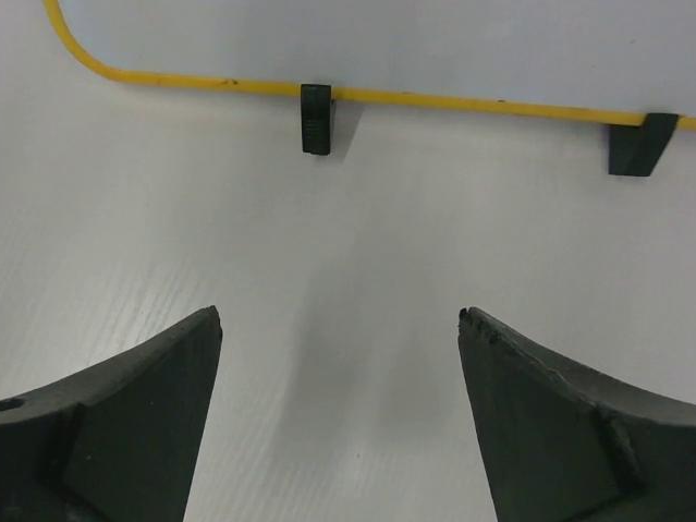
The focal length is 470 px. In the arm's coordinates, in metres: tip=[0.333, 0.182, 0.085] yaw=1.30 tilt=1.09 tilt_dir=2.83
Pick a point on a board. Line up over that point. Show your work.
Board: pixel (600, 60)
Going straight down, the gripper lands at: (328, 329)
Gap right in the image ≈ 0.112 m
Gap up in the image ≈ 0.111 m
Image right, in the arm's axes = (cos(yaw), sin(yaw)) = (cos(1.30), sin(1.30)) = (0.267, 0.964)
Image up, in the arm's axes = (-sin(yaw), cos(yaw)) = (-0.964, 0.267)
Move = gap right · image right + gap up · image up = 0.112 · (0.267, 0.964) + 0.111 · (-0.964, 0.267) = (-0.077, 0.138) m
Goal = tip + move = (0.333, 0.182) + (-0.077, 0.138) = (0.256, 0.320) m
Length of the move = √((-0.077)² + 0.138²) = 0.158 m
Lined up before moving (within 0.02 m)? 0.158 ≥ 0.02, so no
